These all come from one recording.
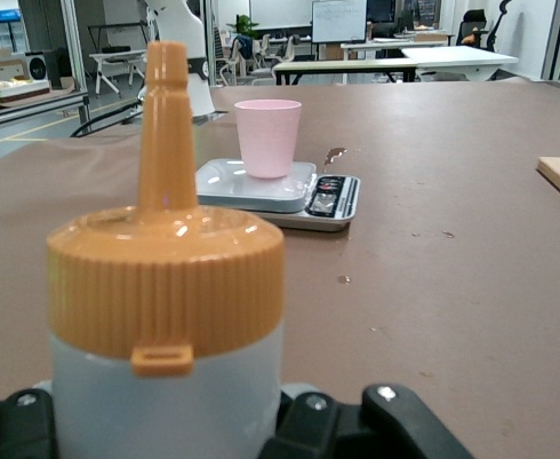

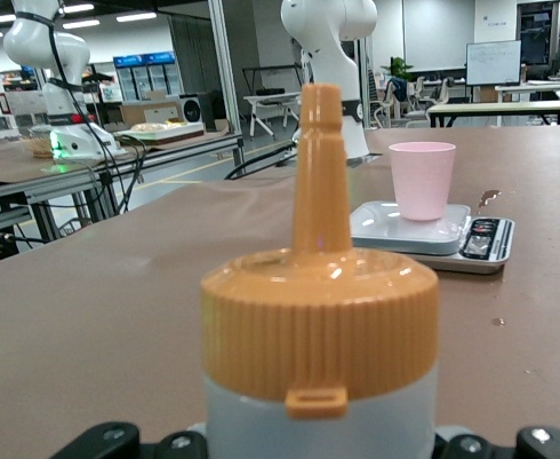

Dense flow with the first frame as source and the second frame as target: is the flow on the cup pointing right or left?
right

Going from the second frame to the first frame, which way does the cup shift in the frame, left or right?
left

